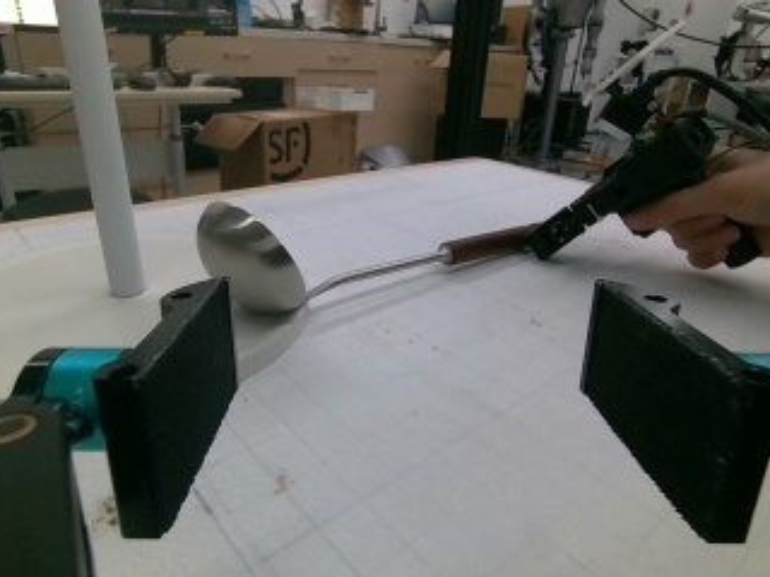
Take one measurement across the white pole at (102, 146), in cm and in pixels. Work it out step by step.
Real span ≈ 2.0 cm
Edges: (82, 151), (122, 143)
Span in the image = √((122 − 82)² + (151 − 143)²) = 41 px
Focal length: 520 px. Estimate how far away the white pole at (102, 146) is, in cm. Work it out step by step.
Distance = focal length × real span / span in the image = 520 × 2.0 / 41 = 25.4 cm
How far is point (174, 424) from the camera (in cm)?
7.6
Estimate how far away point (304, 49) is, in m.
2.828
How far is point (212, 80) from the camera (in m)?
1.770
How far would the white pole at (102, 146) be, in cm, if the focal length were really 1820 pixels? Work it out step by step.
Distance = focal length × real span / span in the image = 1820 × 2.0 / 41 = 88.8 cm
